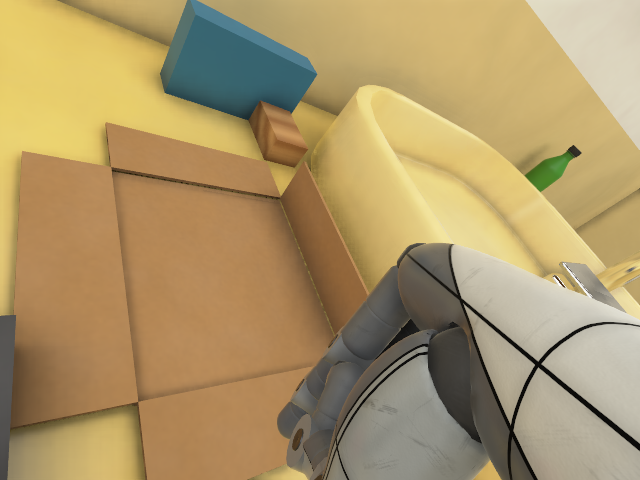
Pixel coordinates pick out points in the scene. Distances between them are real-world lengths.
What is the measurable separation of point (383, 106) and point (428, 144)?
0.593 feet

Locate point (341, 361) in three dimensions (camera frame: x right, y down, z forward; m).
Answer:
(0.009, 0.048, 0.148)

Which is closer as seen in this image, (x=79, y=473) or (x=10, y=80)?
(x=79, y=473)

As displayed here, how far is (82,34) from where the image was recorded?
423 mm

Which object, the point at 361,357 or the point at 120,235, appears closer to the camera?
the point at 361,357

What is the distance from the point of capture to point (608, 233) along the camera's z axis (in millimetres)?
1913

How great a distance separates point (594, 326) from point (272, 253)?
33.0 cm

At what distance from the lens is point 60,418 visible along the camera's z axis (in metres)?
0.20

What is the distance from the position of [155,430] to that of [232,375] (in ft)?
0.21

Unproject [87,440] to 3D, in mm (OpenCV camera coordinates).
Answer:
(-128, 110, 204)

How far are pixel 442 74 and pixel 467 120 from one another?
0.632 ft

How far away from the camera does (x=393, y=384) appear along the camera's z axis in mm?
83

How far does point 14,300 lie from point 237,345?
0.471ft

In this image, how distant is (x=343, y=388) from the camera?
13.3 centimetres

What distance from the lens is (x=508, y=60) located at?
782mm

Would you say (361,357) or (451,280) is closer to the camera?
(451,280)

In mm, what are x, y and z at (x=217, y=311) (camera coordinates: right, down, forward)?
(-82, 58, 299)

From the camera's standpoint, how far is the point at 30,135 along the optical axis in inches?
11.88

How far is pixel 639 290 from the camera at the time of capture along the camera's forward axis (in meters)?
1.81

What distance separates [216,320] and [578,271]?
52.6 centimetres

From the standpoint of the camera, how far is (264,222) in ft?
1.31

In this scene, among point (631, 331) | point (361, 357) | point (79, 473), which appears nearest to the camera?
point (631, 331)

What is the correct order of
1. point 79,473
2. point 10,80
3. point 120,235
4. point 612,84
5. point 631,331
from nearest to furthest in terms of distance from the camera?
point 631,331
point 79,473
point 120,235
point 10,80
point 612,84
